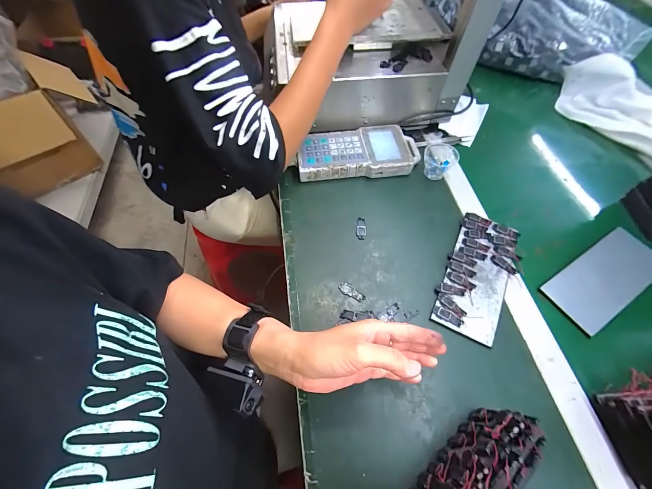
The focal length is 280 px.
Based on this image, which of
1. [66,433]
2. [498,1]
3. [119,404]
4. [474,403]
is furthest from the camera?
[498,1]

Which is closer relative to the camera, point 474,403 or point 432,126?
point 474,403

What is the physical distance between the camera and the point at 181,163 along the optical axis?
57.8 centimetres

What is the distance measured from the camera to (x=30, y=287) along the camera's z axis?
0.612 ft

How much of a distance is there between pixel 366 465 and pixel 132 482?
22.1 cm

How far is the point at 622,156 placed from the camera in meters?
0.537

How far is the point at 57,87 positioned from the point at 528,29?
4.573 feet

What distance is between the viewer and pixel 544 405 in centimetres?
32.7

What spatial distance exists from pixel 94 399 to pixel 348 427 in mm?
247

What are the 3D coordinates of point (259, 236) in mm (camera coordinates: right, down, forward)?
(-170, -19, 705)

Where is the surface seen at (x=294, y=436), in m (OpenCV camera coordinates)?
(-0.054, 0.328, 0.473)

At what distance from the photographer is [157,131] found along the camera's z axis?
0.526 metres

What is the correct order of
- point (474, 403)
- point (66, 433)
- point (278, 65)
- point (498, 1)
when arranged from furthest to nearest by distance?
point (278, 65)
point (498, 1)
point (474, 403)
point (66, 433)

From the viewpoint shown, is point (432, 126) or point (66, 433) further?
point (432, 126)

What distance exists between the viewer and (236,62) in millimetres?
372

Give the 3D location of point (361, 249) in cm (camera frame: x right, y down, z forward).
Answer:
(5.5, 0.7, 43.0)

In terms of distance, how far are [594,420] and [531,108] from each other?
64.7 centimetres

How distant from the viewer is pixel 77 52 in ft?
3.725

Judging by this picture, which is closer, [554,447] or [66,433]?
[66,433]

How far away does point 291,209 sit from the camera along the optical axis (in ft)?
1.525

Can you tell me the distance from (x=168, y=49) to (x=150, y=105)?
17.6 cm

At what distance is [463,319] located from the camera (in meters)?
0.368

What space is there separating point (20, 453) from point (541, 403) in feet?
1.523
